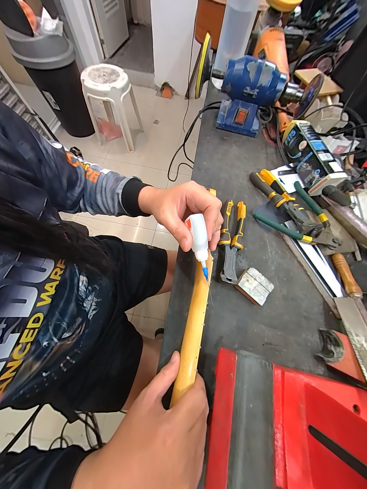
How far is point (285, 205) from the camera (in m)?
0.369
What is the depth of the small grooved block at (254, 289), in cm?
32.1
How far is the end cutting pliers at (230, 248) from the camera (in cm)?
35.5
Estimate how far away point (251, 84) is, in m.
0.400
